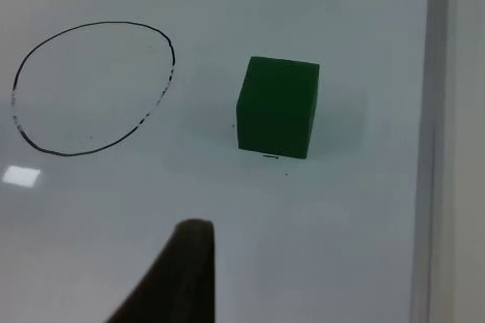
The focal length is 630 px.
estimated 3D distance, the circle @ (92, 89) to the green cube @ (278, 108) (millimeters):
167
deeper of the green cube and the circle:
circle
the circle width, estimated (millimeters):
126
